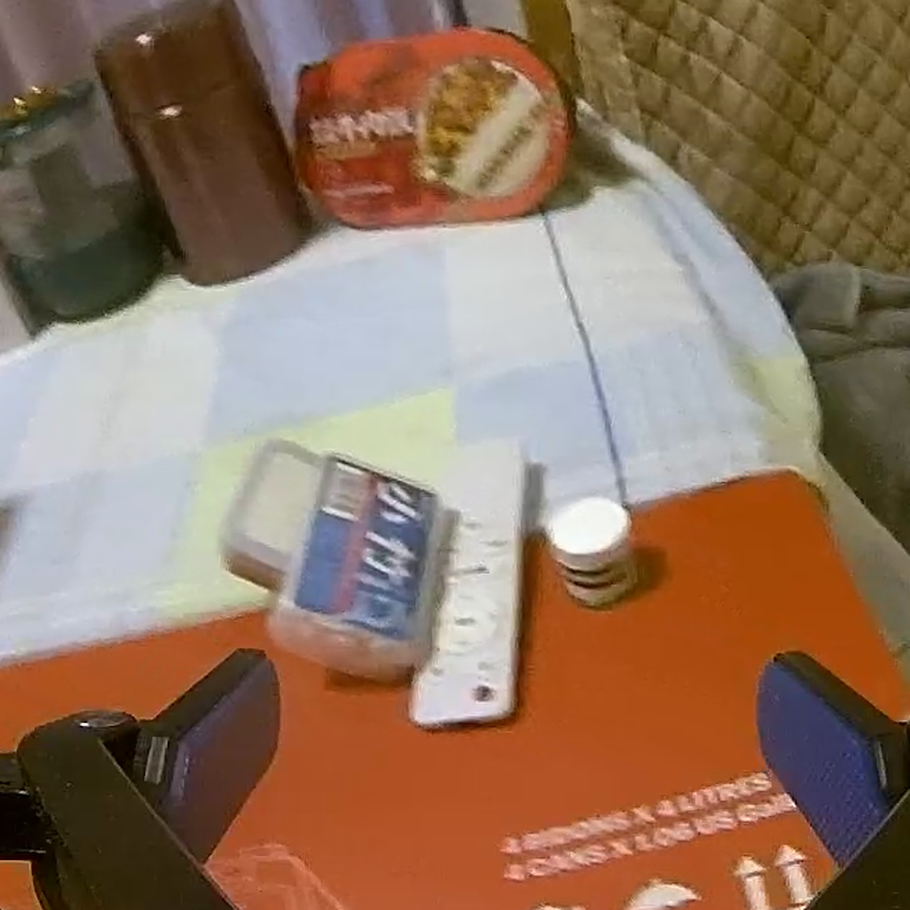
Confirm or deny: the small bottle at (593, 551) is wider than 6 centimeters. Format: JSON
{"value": false}
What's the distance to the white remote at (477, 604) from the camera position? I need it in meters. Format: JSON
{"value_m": 0.411}
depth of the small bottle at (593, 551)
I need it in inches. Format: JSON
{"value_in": 15.6}
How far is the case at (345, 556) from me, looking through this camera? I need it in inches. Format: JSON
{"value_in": 15.8}
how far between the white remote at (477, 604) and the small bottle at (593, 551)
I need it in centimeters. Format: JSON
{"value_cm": 5.3}
